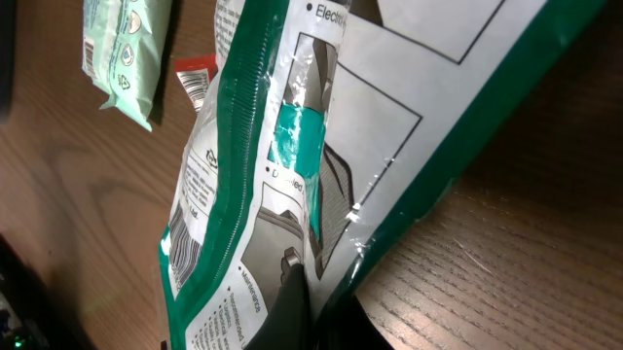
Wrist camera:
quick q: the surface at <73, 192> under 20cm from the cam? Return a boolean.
False

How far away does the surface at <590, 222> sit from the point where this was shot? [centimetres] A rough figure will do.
Roughly 10cm.

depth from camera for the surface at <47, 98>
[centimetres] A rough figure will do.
Roughly 30cm.

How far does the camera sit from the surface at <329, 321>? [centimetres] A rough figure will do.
Roughly 7cm.

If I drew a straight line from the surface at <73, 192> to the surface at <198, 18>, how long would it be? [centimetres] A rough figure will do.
Roughly 22cm.

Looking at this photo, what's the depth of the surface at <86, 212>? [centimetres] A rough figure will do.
Roughly 28cm.

